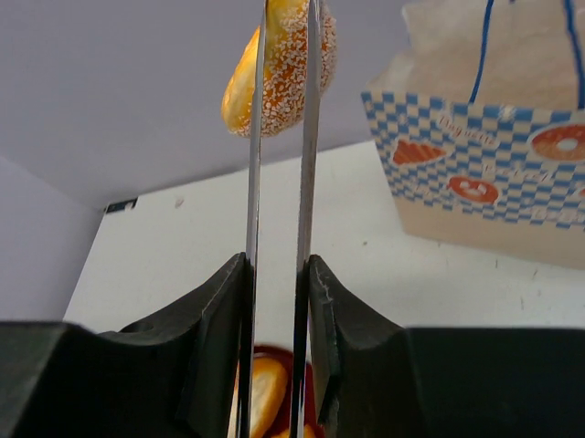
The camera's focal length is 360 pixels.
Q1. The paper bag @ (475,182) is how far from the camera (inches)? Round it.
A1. ~14 in

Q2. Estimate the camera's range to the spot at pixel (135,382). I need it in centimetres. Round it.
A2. ~5 cm

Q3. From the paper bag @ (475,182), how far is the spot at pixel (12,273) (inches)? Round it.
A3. ~37 in

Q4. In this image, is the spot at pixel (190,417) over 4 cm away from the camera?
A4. Yes

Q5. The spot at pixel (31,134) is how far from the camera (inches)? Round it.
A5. ~30 in

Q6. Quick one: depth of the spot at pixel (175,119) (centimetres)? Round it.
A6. ~70 cm

